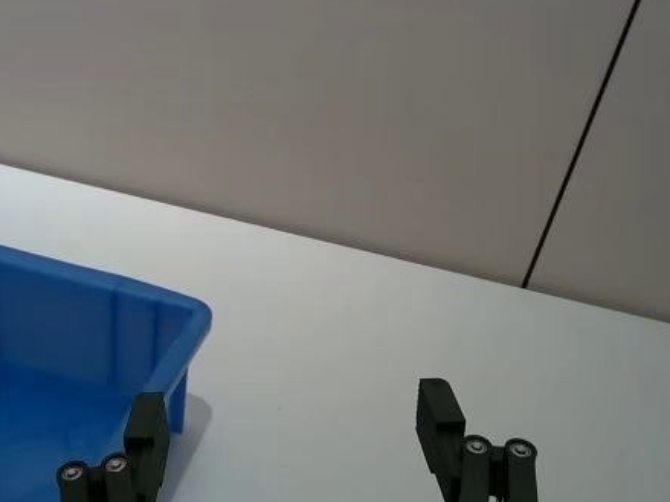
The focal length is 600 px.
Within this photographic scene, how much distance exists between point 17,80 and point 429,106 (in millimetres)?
363

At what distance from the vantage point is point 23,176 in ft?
1.735

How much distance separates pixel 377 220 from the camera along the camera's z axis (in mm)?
532

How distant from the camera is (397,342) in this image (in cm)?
43.1

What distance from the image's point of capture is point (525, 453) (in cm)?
15.2

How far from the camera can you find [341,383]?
384mm

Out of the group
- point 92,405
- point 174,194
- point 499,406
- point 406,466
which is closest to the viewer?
point 92,405

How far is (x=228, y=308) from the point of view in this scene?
0.424 m

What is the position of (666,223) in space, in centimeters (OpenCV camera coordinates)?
(26.0, -2.2, 49.9)

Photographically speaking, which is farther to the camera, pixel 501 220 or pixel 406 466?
pixel 501 220

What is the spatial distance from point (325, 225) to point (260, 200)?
0.063 metres

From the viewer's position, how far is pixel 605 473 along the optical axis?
0.366 metres

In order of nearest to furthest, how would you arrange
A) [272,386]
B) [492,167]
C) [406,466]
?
[406,466], [272,386], [492,167]

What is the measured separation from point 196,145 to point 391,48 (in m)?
0.185

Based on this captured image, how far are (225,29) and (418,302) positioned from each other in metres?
0.266

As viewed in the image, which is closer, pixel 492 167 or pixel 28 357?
pixel 28 357

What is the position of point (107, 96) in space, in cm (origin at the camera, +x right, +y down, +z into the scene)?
(-20.0, -13.6, 51.0)

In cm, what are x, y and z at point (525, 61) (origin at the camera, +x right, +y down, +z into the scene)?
(14.0, -14.0, 45.8)

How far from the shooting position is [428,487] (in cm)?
32.9

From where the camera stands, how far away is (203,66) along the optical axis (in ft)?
1.604

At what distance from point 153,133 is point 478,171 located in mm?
280

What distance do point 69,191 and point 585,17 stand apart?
1.433ft

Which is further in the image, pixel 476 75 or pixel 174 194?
pixel 174 194
